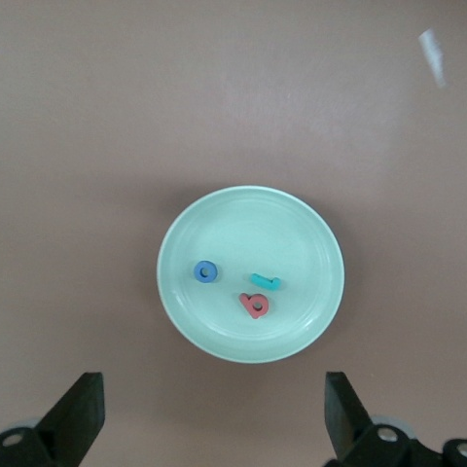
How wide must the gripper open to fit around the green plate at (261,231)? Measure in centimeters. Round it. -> 20 centimeters.
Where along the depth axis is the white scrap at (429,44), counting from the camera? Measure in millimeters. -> 360 millimeters.
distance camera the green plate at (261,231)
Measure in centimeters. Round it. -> 41 centimeters.
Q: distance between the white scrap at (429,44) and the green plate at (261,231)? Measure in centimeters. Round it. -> 25 centimeters.
